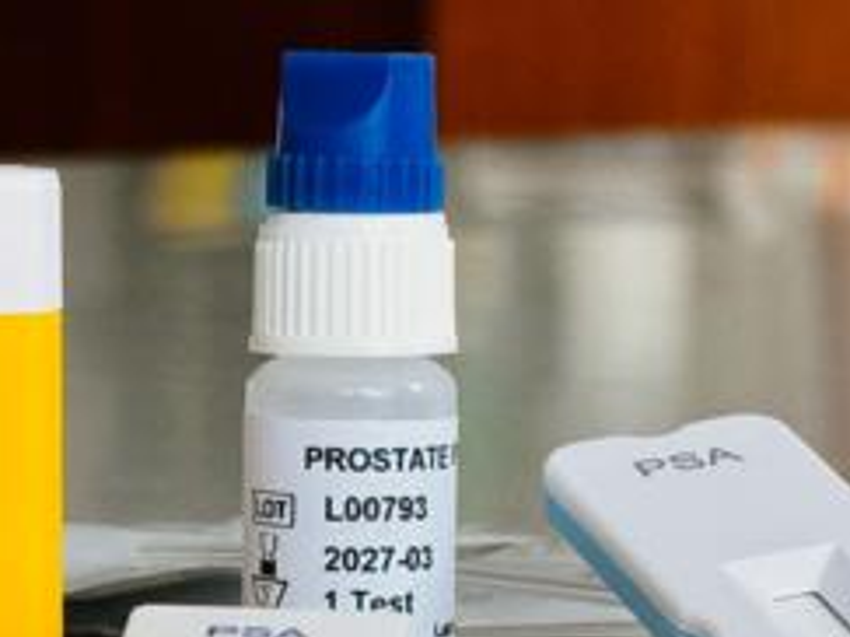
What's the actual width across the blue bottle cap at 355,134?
1.3 cm
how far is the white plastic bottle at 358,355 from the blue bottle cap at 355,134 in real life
1.8 cm
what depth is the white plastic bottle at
40.9 cm
